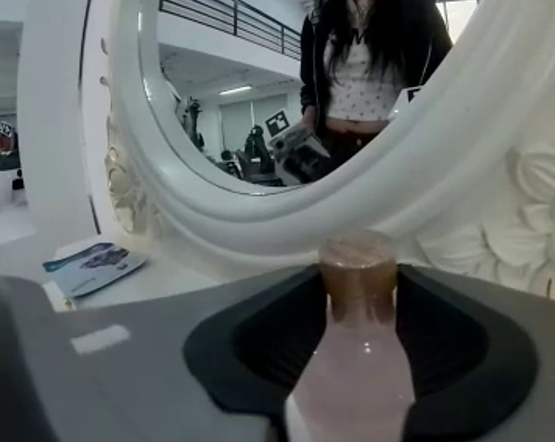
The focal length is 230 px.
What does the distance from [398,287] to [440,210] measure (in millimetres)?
40

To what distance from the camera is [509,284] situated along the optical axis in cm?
8.7

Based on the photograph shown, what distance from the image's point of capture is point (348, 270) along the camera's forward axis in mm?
100

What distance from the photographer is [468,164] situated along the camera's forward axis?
0.072 meters

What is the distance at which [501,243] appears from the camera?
0.083 metres

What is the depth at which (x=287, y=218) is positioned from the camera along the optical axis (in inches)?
5.74

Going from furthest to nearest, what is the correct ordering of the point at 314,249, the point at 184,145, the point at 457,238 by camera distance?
the point at 184,145
the point at 314,249
the point at 457,238

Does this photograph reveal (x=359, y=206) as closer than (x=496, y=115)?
No

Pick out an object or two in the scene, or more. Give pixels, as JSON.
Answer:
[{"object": "small bottle", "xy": [353, 389]}]

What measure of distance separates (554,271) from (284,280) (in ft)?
0.420

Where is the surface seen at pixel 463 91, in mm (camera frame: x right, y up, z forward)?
(71, 48, 62)

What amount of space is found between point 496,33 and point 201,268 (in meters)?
0.290

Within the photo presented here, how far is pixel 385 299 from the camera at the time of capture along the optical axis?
10.2cm

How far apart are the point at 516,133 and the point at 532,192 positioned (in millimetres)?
31

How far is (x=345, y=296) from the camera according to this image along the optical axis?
0.106 metres

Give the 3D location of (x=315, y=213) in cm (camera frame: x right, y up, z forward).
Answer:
(2.0, 0.3, 13.0)

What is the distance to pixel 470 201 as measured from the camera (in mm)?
84

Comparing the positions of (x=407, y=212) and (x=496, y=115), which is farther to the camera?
(x=407, y=212)
